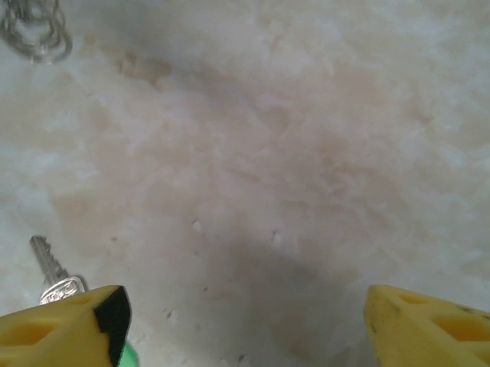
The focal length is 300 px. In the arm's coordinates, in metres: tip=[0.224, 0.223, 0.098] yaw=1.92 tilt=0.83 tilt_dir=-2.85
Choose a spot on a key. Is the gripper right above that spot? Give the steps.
Key: pixel (63, 284)
Spot straight below the gripper: (236, 302)
Error right in the picture ~ -0.098 m
Error up in the picture ~ 0.010 m
Picture right, in the arm's axes = (cos(yaw), sin(yaw)) = (cos(1.92), sin(1.92)) = (-0.342, 0.940)
Picture up, in the arm's axes = (-sin(yaw), cos(yaw)) = (-0.940, -0.342)
Move = error right * picture right + error up * picture up = -0.098 * (-0.342, 0.940) + 0.010 * (-0.940, -0.342) = (0.024, -0.096) m
Target = tip + move = (0.224, 0.223) + (0.024, -0.096) = (0.248, 0.127) m
Length of the move = sqrt(0.024**2 + (-0.096)**2) = 0.099 m
Lined up (within 0.02 m)? 0.099 >= 0.02, so no
